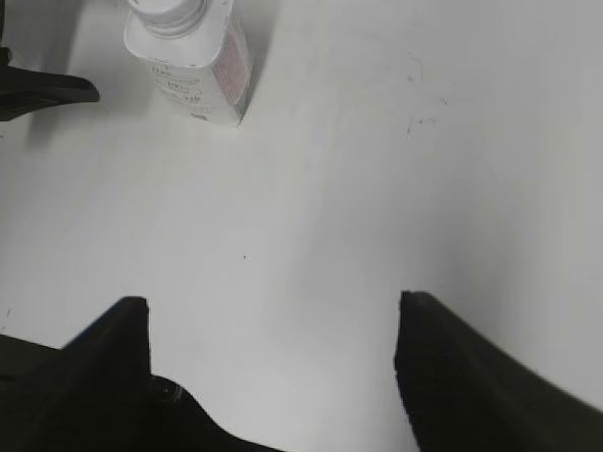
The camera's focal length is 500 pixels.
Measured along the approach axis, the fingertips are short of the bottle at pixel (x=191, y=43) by 0.19 m.
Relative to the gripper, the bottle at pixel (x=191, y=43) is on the left.
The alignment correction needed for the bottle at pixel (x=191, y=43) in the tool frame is 0.04 m to the left and 0.05 m up.
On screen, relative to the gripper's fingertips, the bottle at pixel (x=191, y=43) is higher.
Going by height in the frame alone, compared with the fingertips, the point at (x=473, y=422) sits lower.
